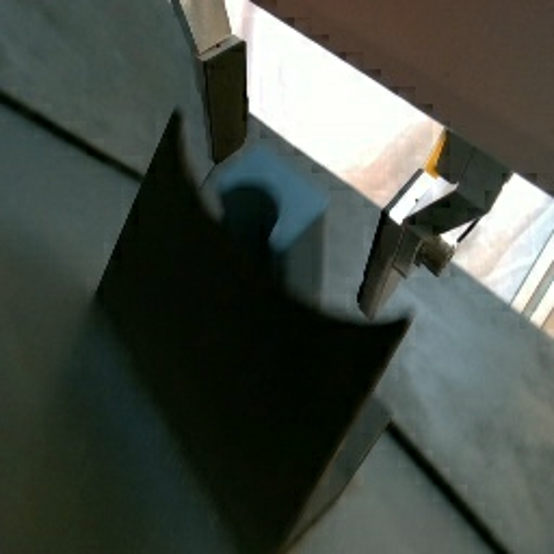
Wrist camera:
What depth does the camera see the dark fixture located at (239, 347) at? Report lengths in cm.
The distance between the lens and the dark fixture located at (239, 347) is 11.8 centimeters.
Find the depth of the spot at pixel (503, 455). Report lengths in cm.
The camera sees the spot at pixel (503, 455) at a depth of 28.5 centimeters.
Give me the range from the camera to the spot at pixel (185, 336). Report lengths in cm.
The camera sees the spot at pixel (185, 336) at a depth of 13.0 centimeters.
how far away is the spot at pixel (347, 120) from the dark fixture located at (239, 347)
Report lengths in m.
Straight-line distance, the dark fixture located at (239, 347) to the spot at pixel (347, 120): 0.595 meters.
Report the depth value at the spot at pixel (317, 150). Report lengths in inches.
The distance from the camera to the spot at pixel (317, 150) is 25.7 inches.
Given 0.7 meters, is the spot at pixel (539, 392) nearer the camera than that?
yes
